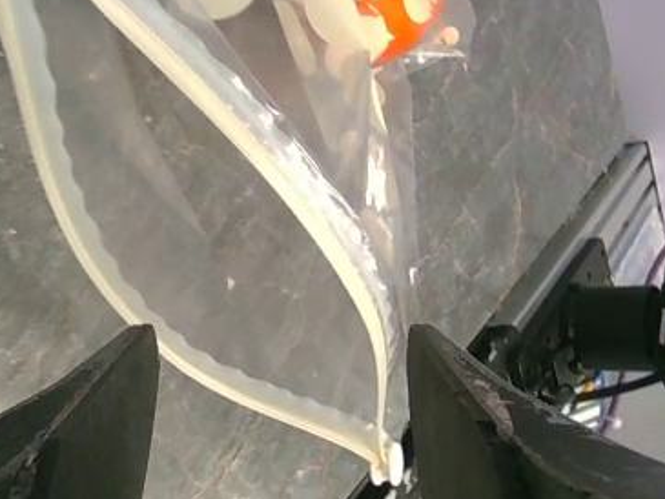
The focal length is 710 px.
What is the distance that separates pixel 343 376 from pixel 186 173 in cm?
12.4

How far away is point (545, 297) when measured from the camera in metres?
0.526

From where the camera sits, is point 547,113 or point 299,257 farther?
point 547,113

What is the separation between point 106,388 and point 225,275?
0.600 feet

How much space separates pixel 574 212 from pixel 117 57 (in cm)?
45.2

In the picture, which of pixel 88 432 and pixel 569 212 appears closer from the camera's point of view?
pixel 88 432

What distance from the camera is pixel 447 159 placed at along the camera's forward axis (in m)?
0.438

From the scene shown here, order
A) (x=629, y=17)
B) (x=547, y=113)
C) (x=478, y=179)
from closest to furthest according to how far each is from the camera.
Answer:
(x=478, y=179) < (x=547, y=113) < (x=629, y=17)

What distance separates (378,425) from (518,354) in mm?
236

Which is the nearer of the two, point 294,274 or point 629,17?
point 294,274

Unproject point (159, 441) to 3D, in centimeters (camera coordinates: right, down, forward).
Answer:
(-6.3, 7.0, 25.6)

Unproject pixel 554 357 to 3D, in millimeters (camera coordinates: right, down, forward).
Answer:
(156, 76, 510)

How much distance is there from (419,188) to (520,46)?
193 mm

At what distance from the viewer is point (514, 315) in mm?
492

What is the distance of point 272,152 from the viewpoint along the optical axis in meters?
0.157

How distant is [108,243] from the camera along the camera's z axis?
9.65 inches

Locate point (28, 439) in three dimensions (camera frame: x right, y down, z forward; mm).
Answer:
(-37, 23, 85)

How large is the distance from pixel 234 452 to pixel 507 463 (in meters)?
0.218

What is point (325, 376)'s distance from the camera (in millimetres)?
333

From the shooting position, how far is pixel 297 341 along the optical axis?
0.319 meters

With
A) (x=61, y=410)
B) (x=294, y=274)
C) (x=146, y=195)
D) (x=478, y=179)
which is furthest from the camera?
(x=478, y=179)

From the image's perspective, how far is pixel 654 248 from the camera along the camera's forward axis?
769 millimetres

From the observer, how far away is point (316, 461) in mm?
324
